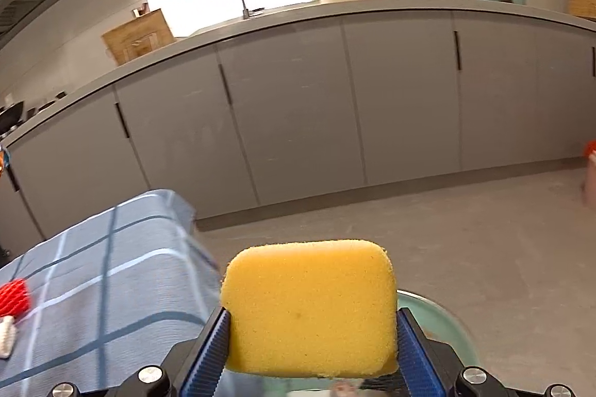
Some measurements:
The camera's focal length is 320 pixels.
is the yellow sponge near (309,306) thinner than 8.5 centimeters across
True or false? True.
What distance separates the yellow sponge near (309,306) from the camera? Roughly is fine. 12 centimeters.
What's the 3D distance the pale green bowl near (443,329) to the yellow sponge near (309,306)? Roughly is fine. 25 centimeters.
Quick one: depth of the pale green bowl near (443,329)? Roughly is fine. 31 centimeters.
